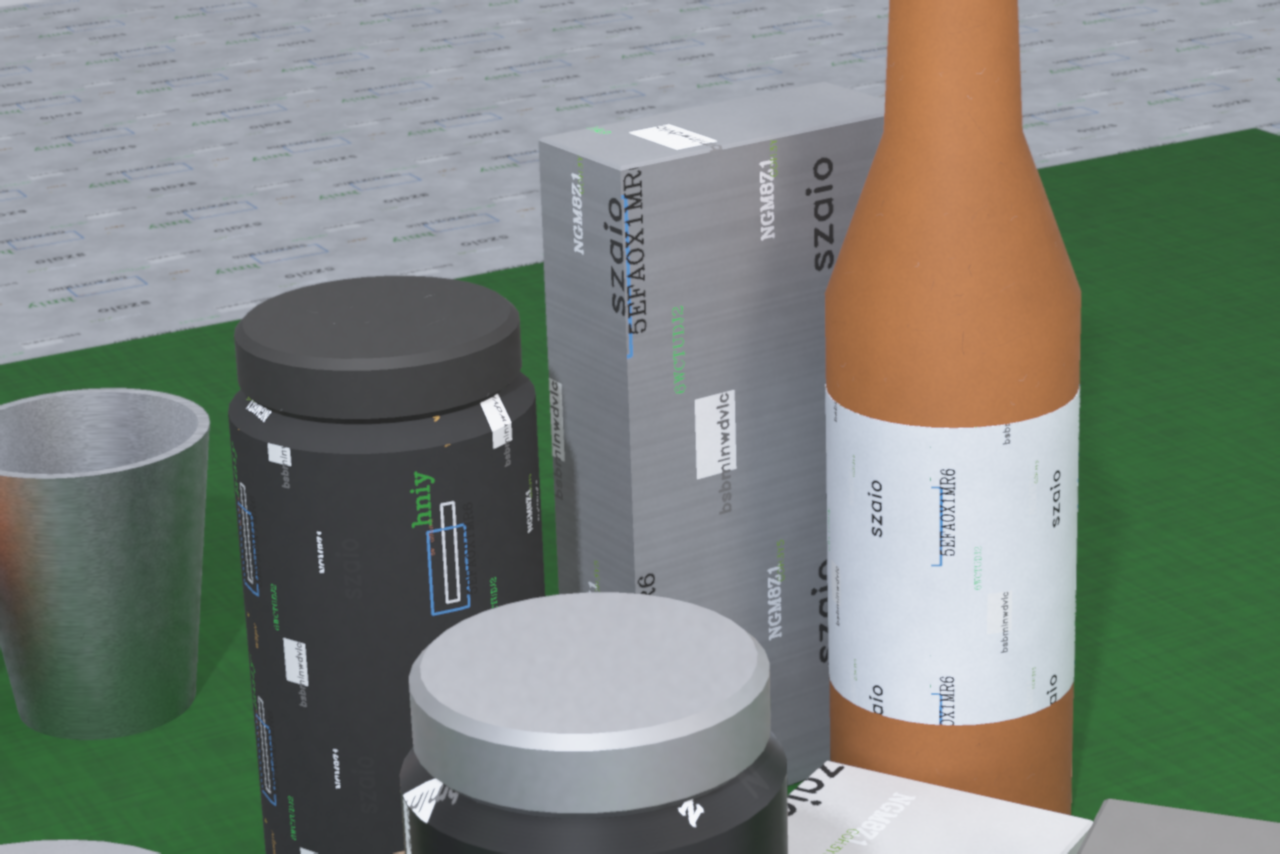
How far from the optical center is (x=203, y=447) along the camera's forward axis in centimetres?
80.0

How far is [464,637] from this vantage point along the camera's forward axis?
511 mm

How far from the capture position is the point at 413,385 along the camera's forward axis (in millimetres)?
643

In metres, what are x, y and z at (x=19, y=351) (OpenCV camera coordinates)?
(-0.707, -0.086, 3.405)

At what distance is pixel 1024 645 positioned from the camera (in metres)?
0.71

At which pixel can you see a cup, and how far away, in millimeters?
[101, 558], 784 millimeters

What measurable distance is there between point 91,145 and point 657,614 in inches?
151.99

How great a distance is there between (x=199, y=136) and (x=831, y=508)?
12.054 ft

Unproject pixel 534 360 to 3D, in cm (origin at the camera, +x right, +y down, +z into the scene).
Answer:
(-3.9, -2.4, 109.5)

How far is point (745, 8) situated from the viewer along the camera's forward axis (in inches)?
196.24

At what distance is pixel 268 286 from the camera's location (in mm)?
3608

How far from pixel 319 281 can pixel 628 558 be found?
2.93 metres

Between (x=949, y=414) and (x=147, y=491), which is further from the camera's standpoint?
(x=147, y=491)

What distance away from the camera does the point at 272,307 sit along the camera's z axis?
0.68m

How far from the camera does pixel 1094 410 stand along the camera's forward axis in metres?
1.02

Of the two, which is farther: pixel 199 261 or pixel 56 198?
pixel 56 198

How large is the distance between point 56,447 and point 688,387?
21.2cm

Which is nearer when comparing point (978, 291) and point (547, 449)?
point (978, 291)
